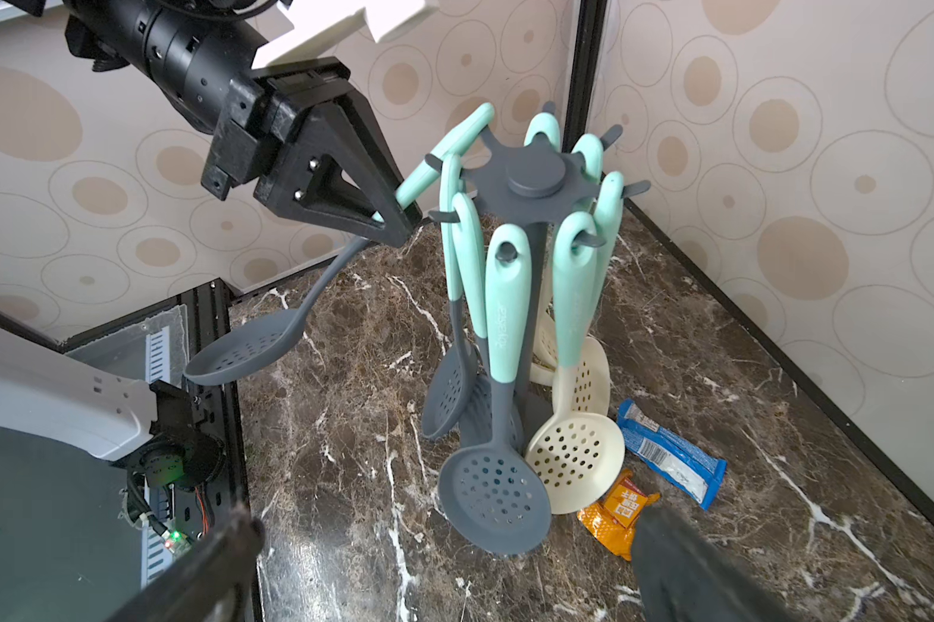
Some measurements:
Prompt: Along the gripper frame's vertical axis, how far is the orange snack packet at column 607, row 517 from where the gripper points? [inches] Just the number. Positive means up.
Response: -12.4

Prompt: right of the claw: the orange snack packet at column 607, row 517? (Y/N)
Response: Y.

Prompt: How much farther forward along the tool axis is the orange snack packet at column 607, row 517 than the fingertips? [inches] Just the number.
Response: 9.5

